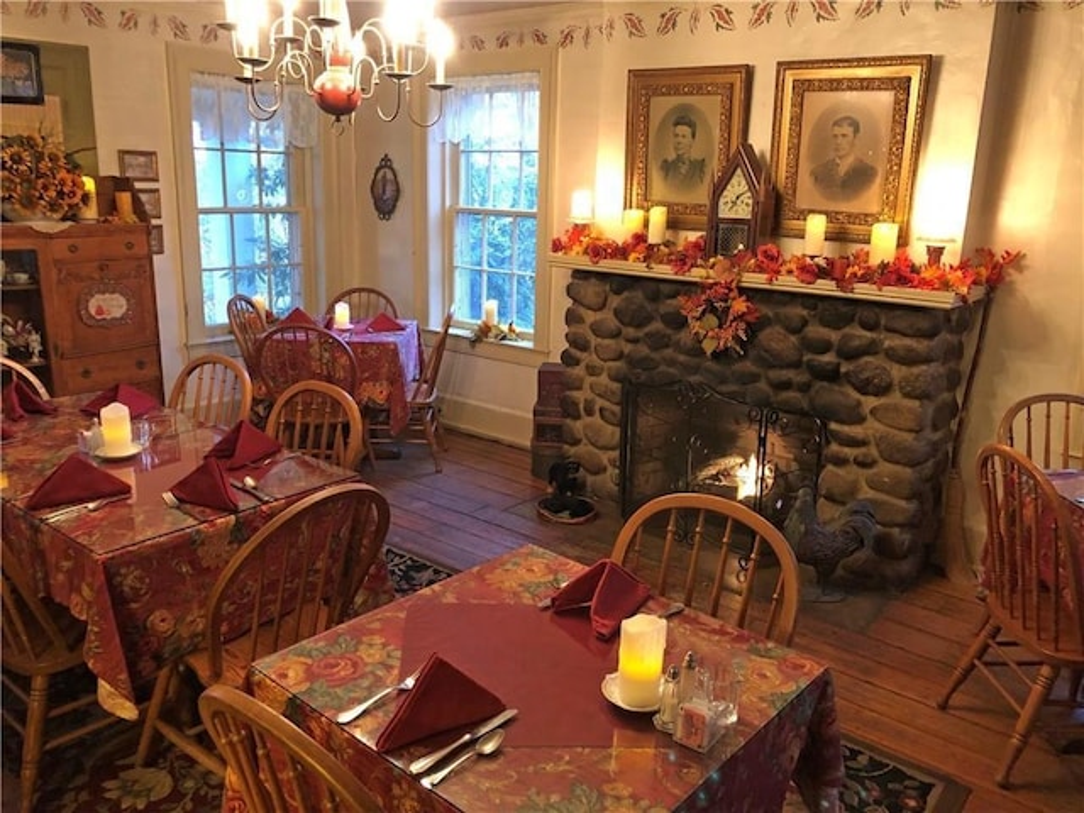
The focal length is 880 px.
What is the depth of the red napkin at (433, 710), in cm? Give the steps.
Endpoints: (447, 660), (383, 754)
True span ≈ 17.2 cm
Apparent span = sqrt((447 - 383)^2 + (754 - 660)^2) = 114 px
Depth = focal length * true span / apparent span = 880 * 17.2 / 114 = 132.8 cm
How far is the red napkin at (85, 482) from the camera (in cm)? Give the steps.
Endpoints: (25, 506), (131, 487)
True span ≈ 26.6 cm
Apparent span = sqrt((131 - 25)^2 + (506 - 487)^2) = 108 px
Depth = focal length * true span / apparent span = 880 * 26.6 / 108 = 216.7 cm
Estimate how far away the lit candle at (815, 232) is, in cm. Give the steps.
Endpoints: (817, 213), (813, 257)
True span ≈ 16.9 cm
Apparent span = sqrt((817 - 813)^2 + (257 - 213)^2) = 44 px
Depth = focal length * true span / apparent span = 880 * 16.9 / 44 = 338.0 cm
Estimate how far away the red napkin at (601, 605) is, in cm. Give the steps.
Endpoints: (608, 559), (557, 614)
True span ≈ 14.8 cm
Apparent span = sqrt((608 - 557)^2 + (614 - 559)^2) = 75 px
Depth = focal length * true span / apparent span = 880 * 14.8 / 75 = 173.7 cm
